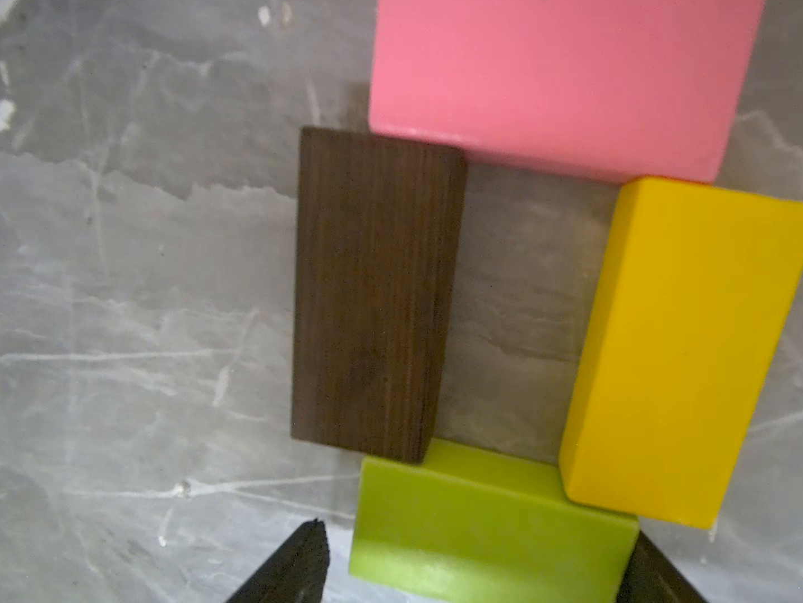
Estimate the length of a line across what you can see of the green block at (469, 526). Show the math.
Real span ≈ 5.5 cm
Edges: (358, 499), (626, 565)
Span in the image = √((626 − 358)² + (565 − 499)²) = 276 px
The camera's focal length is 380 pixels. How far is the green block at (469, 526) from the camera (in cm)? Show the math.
Depth = focal length × real span ÷ span in the image = 380 × 5.5 ÷ 276 = 7.6 cm
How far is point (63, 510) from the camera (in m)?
0.101
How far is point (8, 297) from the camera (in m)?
0.089
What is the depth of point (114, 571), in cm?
10.4
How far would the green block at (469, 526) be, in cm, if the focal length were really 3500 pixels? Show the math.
Depth = focal length × real span ÷ span in the image = 3500 × 5.5 ÷ 276 = 69.7 cm
